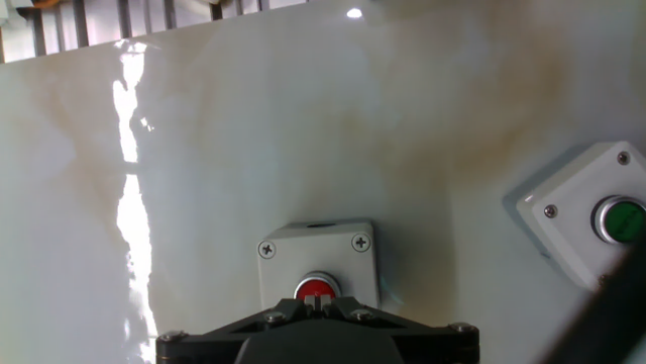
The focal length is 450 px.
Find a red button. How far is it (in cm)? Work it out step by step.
Location: (319, 287)
Edge pixels: (299, 290), (331, 288)
Span in pixels = sqrt((331 - 299)**2 + (290 - 288)**2) = 32 px
Physical span ~ 1.9 cm
Distance from the camera = focal length * physical span / span in pixels = 450 * 1.9 / 32 = 26.7 cm
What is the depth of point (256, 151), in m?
0.370
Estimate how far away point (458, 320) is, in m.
0.352
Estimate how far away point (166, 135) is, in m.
0.379
